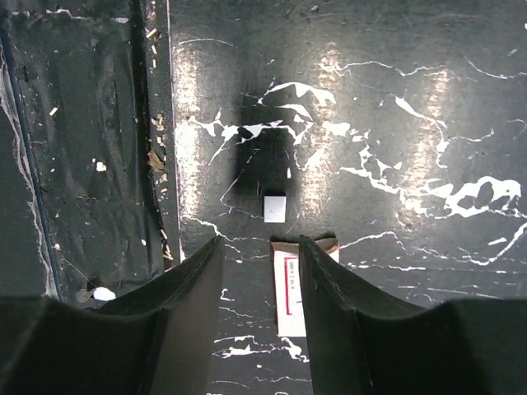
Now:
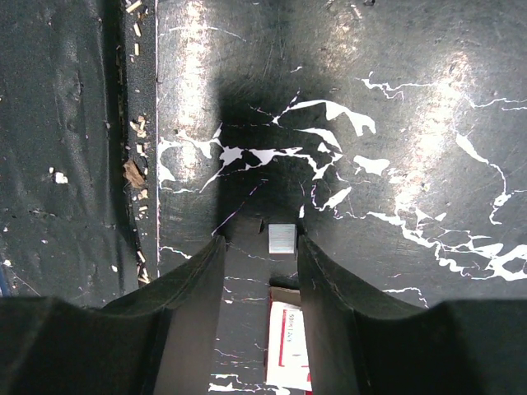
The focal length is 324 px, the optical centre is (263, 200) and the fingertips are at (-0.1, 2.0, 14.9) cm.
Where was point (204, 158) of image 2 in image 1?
[210, 136]
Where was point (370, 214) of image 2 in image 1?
[342, 169]
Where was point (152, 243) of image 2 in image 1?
[173, 221]
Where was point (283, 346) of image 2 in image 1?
[288, 295]
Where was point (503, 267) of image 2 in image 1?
[458, 204]
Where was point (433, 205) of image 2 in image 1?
[390, 156]
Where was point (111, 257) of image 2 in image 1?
[141, 231]
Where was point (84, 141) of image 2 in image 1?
[118, 134]
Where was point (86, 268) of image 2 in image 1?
[120, 245]
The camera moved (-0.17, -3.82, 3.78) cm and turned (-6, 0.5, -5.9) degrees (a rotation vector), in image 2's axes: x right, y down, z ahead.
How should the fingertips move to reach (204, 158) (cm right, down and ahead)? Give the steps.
Match in image 1: (210, 136)
Lens distortion: small
Without the rotation = (210, 136) rotated by (6, -0.5, 5.9) degrees = (214, 94)
Parallax in y = 94 - 158 = -64 px
Pixels from centre = 94 - 200 = -106 px
Depth = (focal length * move down - pixels from centre * move ahead) / parallax = (324 * (-3.82) - (-106) * 3.78) / (-64) = (-1237.68 - (-400.68)) / (-64) = -837 / (-64) = 13.1 cm
Right of the camera = (x - centre x) * depth / focal length = (204 - 263) * 13.1 / 324 = -2.4 cm
Down from the camera = (y - centre y) * depth / focal length = (158 - 200) * 13.1 / 324 = -1.7 cm
From the fingertips = (right, down, depth) - fingertips = (-2.4, -1.7, 13.1) - (-0.1, 2.0, 14.9) = (-2.3, -3.7, -1.8) cm
Between the fingers? no
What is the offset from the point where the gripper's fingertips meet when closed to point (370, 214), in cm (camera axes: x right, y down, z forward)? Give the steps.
Match in image 1: (342, 169)
Lens distortion: small
Without the rotation = (342, 169) rotated by (6, -0.5, 5.9) degrees = (345, 143)
Parallax in y = 143 - 214 = -71 px
Pixels from centre = 143 - 200 = -57 px
Depth = (focal length * move down - pixels from centre * move ahead) / parallax = (324 * (-3.82) - (-57) * 3.78) / (-71) = (-1237.68 - (-215.46)) / (-71) = -1022.22 / (-71) = 14.4 cm
Right of the camera = (x - centre x) * depth / focal length = (370 - 263) * 14.4 / 324 = 4.8 cm
Down from the camera = (y - centre y) * depth / focal length = (214 - 200) * 14.4 / 324 = 0.6 cm
From the fingertips = (right, down, depth) - fingertips = (4.8, 0.6, 14.4) - (-0.1, 2.0, 14.9) = (4.9, -1.4, -0.5) cm
Between the fingers? maybe
